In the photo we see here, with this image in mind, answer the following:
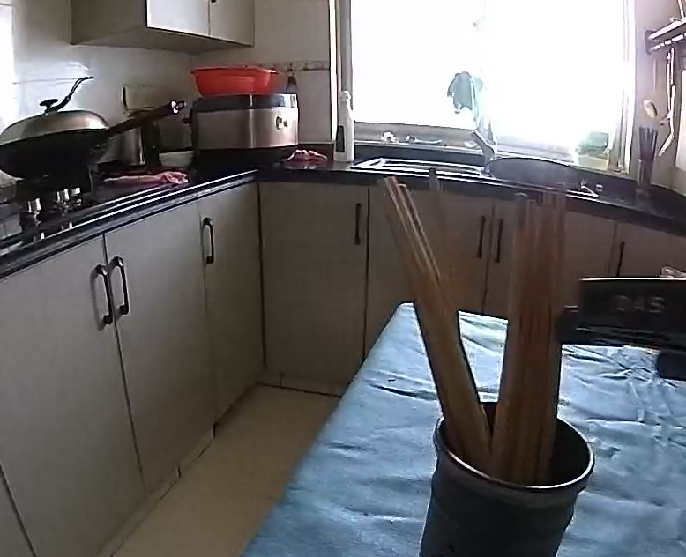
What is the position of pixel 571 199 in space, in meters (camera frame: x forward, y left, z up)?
(1.466, -0.655, 0.255)

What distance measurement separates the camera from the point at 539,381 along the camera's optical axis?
22.9 cm

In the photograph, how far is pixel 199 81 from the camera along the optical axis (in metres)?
1.91

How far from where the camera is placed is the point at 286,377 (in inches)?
75.11

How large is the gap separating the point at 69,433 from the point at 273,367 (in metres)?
1.01

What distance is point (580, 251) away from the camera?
1.49 metres

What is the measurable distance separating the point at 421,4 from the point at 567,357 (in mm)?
1883

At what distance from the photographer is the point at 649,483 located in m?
0.37

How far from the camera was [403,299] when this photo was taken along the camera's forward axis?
169.3 cm

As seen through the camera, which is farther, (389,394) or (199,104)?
(199,104)

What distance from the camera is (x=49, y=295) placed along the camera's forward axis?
878 millimetres

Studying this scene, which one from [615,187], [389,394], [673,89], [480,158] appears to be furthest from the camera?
[480,158]

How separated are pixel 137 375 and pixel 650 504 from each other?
3.578ft

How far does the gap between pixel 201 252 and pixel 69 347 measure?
1.754ft

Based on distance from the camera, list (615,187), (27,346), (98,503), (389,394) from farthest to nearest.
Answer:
(615,187) > (98,503) > (27,346) > (389,394)

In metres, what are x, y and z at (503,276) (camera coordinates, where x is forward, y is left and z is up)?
(1.581, -0.479, 0.022)

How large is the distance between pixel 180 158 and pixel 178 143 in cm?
19.6

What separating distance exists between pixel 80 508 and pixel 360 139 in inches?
69.09

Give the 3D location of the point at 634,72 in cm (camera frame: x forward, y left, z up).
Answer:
(173.0, -108.6, 83.3)

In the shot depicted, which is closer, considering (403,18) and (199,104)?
(199,104)

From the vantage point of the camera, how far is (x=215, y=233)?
147.4cm

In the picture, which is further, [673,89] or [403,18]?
[403,18]

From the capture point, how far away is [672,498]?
35.2 cm
